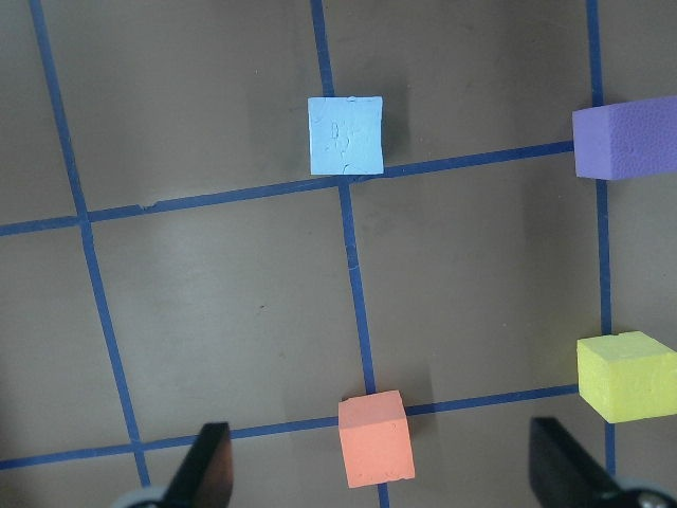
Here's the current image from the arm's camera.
Pixel (586, 309) appears at a camera distance of 18.8 inches.
From where the picture was taken, pixel (106, 257) is about 18.3 inches away.
Pixel (572, 149) sits 17.7 inches from the camera.
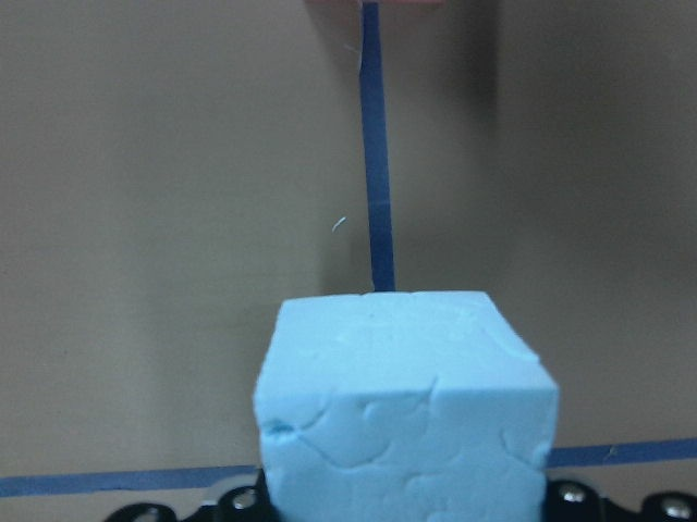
Pixel (613, 277) appears at a camera distance of 8.8 inches.
From where the picture was taken, pixel (427, 122) is about 8.4 inches away.
Pixel (429, 429) sits 4.3 inches from the camera.
